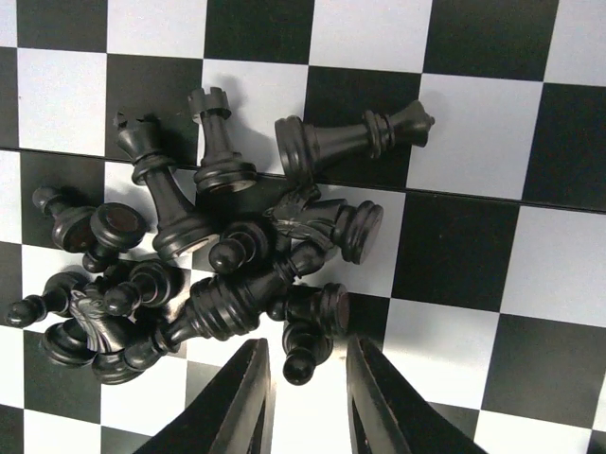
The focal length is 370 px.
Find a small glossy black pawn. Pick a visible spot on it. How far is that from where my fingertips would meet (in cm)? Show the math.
Where the fingertips would meet: pixel (307, 360), depth: about 9.5 cm
Small glossy black pawn: pixel (118, 227), depth: about 10.8 cm
Ahead = object depth - fingertip depth = 10.8 - 9.5 = 1.3 cm
Right of the fingertips: about -5.5 cm
Down from the fingertips: about -3.4 cm
Distance = sqrt(ahead^2 + right^2 + down^2) = sqrt(1.3^2 + (-5.5)^2 + (-3.4)^2) = 6.6 cm
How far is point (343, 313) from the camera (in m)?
0.106
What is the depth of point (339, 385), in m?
0.117
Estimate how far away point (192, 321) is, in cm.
10.2
